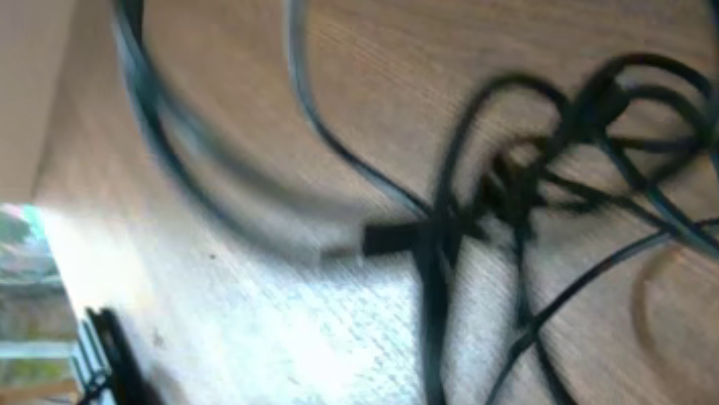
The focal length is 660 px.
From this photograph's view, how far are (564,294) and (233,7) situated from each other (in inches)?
12.99

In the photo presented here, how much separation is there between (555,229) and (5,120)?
0.763 m

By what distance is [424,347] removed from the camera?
0.283m

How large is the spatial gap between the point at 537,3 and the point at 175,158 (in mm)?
329

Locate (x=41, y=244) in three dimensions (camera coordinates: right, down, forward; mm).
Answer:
(-1252, 165, 2550)

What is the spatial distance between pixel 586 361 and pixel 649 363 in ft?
0.072

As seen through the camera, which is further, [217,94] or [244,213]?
[217,94]

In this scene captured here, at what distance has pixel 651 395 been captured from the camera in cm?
20.5

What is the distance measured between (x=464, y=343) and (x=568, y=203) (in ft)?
0.231

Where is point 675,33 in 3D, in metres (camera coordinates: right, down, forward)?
(0.102, -0.054, 0.220)

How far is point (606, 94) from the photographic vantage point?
0.772ft

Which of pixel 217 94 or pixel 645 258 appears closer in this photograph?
pixel 645 258

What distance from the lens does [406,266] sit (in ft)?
0.979

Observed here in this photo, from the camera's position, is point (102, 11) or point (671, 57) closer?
point (671, 57)

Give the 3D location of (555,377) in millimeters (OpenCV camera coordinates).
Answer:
(70, 63, 231)

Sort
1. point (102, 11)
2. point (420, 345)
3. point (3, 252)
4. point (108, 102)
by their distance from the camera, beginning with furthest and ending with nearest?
1. point (3, 252)
2. point (102, 11)
3. point (108, 102)
4. point (420, 345)

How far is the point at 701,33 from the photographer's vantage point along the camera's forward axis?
0.213m

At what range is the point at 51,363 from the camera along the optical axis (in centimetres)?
220.9

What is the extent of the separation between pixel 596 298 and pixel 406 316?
93 millimetres

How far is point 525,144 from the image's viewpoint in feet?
0.846

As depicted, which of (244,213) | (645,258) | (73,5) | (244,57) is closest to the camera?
(645,258)

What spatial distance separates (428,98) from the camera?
11.99 inches

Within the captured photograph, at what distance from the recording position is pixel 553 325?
9.27 inches
